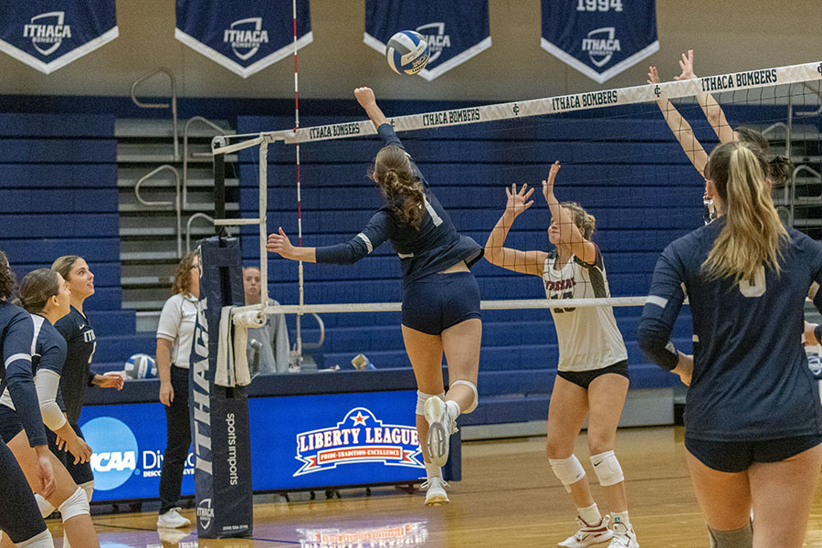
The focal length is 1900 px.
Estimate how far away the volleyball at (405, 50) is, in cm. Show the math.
Opposite edges: (409, 30), (409, 75)
True span ≈ 26.3 cm
Span in the image = 75 - 30 = 45 px
Distance = focal length · true span / span in the image = 1900 · 26.3 / 45 = 1110.4 cm
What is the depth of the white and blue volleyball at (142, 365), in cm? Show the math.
Opposite edges: (124, 367), (156, 367)
True span ≈ 25.2 cm
Span in the image = 156 - 124 = 32 px
Distance = focal length · true span / span in the image = 1900 · 25.2 / 32 = 1496.2 cm
